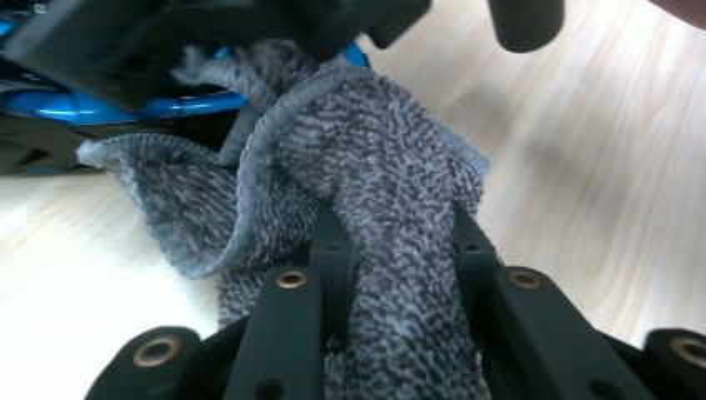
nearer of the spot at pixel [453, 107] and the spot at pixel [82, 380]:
spot at pixel [82, 380]
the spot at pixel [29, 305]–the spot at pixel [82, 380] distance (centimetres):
2.4
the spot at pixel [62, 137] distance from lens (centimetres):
9.3
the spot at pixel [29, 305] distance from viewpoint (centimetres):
9.1
